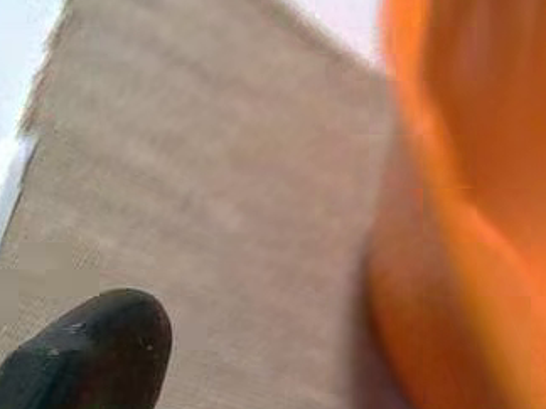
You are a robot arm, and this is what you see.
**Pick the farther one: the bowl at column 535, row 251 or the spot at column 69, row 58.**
bowl at column 535, row 251

